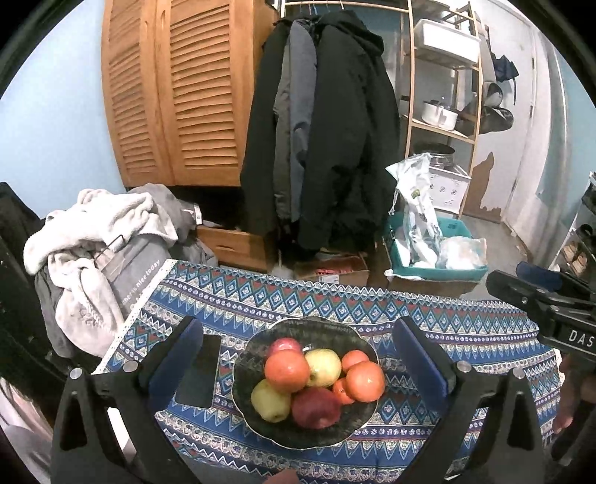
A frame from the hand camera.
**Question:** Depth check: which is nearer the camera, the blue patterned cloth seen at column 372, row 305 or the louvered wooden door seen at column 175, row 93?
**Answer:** The blue patterned cloth.

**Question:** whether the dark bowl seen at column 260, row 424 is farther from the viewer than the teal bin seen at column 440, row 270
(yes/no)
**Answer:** No.

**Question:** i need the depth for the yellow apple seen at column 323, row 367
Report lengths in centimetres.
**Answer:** About 32.0 cm.

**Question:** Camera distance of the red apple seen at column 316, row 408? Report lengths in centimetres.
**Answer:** About 27.0 cm.

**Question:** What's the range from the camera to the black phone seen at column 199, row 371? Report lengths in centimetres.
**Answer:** About 35.9 cm.

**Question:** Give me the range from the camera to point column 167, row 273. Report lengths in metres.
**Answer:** About 0.519 m.

